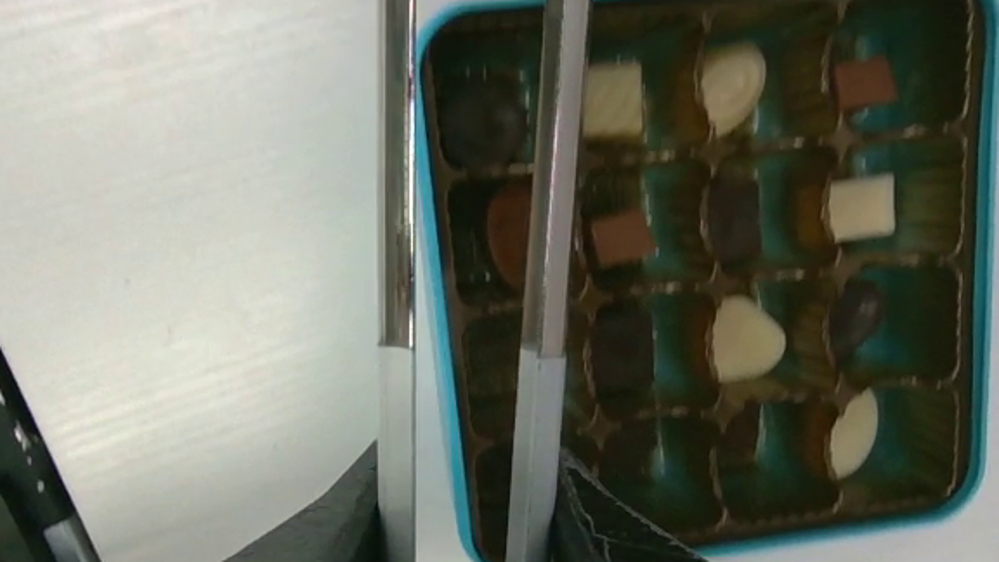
Which side of the fingers is the brown celled insert on, and how far over, in centimetres? Right: 10.9cm.
Along the gripper's pointing direction, would the brown celled insert lie beyond a 24cm advance? Return a boolean. False
